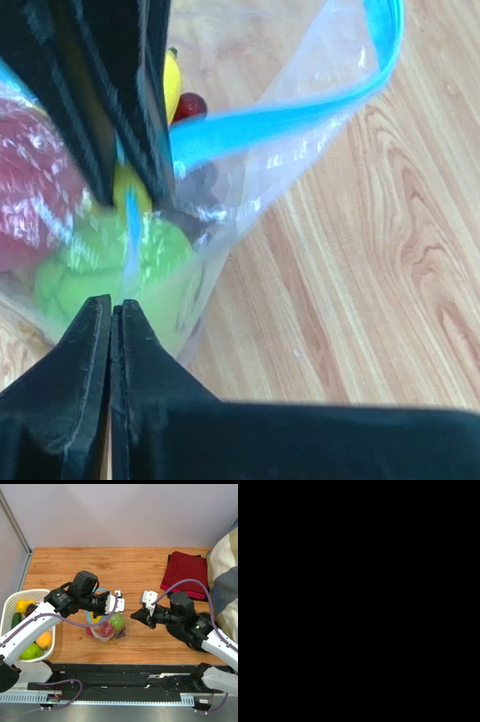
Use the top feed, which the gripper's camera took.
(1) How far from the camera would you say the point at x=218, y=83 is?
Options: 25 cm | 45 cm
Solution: 45 cm
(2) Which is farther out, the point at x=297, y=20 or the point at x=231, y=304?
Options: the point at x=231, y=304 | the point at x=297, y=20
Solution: the point at x=297, y=20
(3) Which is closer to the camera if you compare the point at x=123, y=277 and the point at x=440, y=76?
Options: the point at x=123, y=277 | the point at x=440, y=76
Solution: the point at x=123, y=277
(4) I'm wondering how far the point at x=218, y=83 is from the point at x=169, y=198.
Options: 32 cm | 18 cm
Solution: 32 cm
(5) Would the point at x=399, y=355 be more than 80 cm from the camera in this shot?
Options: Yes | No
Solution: No
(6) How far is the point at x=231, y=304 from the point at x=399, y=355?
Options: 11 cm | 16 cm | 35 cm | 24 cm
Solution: 11 cm
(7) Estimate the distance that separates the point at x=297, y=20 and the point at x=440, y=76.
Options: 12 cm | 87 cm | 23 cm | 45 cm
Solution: 12 cm
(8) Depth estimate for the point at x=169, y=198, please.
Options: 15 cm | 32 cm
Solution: 15 cm
